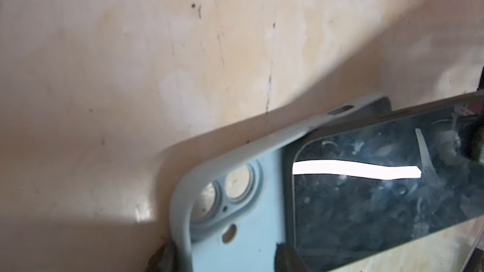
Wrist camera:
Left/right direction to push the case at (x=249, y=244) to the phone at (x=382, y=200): right.
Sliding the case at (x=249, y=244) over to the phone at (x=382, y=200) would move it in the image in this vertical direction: up.
